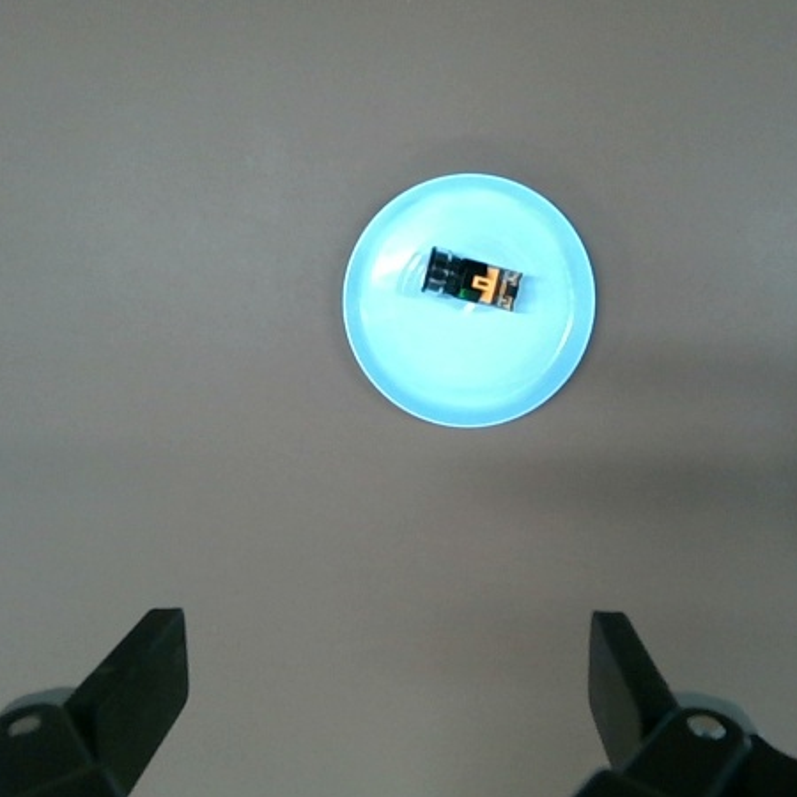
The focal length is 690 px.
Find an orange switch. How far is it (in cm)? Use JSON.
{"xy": [475, 282], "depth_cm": 48.4}
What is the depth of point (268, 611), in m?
0.569
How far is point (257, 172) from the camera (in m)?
0.522
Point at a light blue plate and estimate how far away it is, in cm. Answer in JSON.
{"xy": [388, 339], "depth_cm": 52.7}
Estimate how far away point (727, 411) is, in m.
0.524
